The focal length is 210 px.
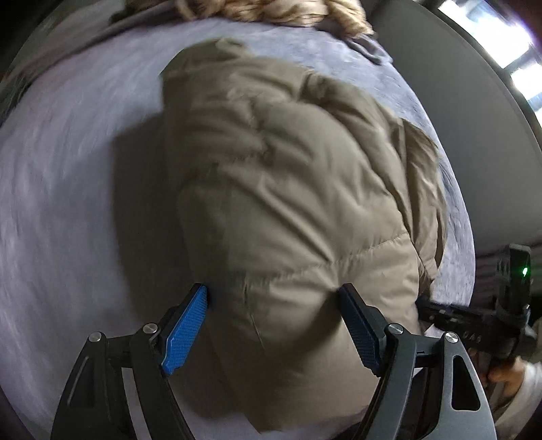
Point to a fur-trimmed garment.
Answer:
[271,13]

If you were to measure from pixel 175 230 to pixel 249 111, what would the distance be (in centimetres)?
13.8

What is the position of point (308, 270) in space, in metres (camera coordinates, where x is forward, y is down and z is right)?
(0.109, 0.021, 0.018)

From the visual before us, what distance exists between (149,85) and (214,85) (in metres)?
0.214

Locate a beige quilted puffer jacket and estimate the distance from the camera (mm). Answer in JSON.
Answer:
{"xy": [291, 189], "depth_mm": 114}

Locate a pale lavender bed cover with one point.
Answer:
[68, 189]

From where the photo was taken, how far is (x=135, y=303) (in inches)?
6.70

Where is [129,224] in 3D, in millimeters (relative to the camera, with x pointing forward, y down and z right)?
(186, -5, -153)

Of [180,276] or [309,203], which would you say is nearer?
[309,203]

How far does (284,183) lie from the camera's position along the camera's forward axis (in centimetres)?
11.4

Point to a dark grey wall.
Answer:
(457, 118)

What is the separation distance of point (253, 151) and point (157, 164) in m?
0.154

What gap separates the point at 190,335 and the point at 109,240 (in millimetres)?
171

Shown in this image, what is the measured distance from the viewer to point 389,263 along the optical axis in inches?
4.85

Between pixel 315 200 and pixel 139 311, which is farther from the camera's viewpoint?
pixel 139 311

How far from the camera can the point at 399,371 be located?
44mm

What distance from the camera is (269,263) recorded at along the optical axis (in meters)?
0.106

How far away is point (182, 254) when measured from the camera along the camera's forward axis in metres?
0.195

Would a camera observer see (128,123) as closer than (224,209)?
No

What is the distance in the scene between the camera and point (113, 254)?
0.175 m

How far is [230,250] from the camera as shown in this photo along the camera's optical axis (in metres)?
0.109
